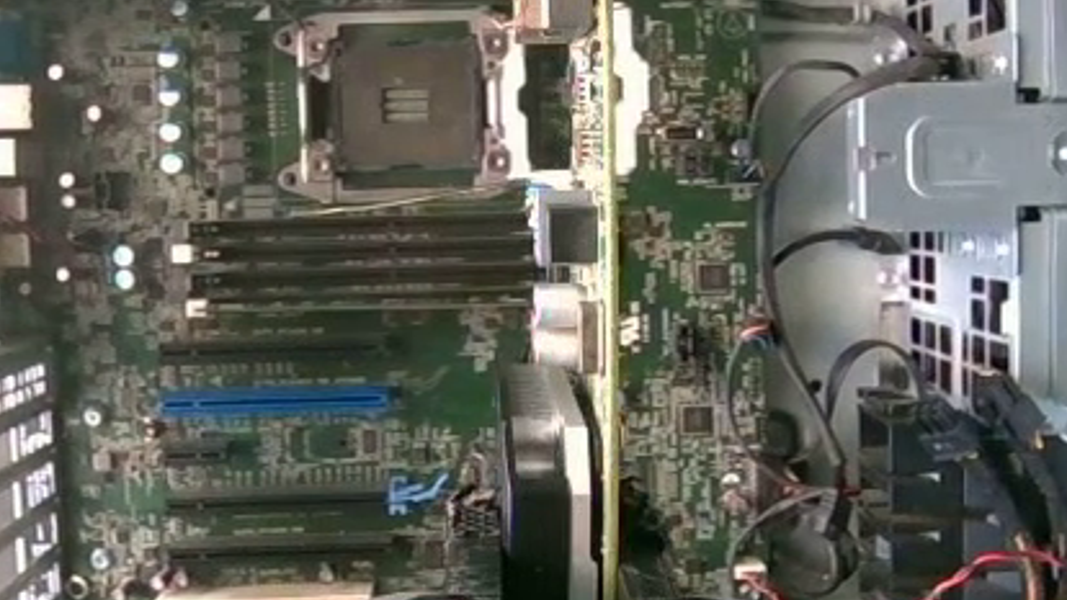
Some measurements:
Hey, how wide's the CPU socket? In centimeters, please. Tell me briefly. It measures about 8.0 centimeters.
